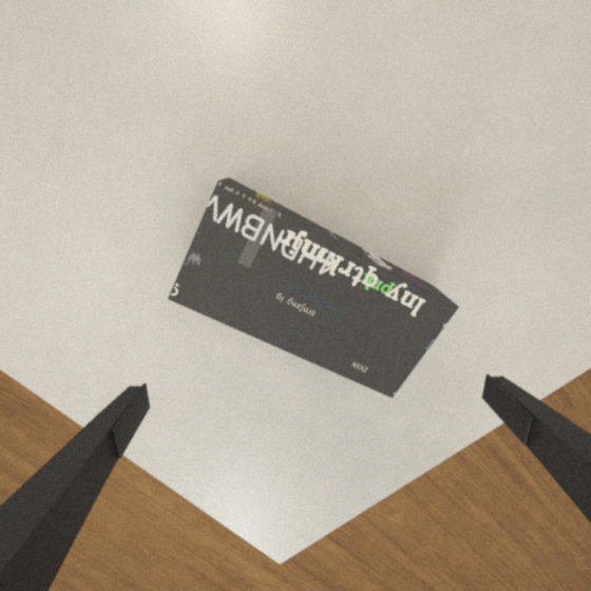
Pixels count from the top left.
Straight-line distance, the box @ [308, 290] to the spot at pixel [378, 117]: 0.09 m.
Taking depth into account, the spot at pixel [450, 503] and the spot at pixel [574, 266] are 1.47 m apart.
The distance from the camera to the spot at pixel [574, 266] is 0.20 m.
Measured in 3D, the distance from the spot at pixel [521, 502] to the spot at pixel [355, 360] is 1.63 m.
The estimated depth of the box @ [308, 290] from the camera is 0.17 m.
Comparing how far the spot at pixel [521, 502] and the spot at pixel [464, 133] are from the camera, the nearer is the spot at pixel [464, 133].
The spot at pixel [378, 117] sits 0.17 m from the camera.
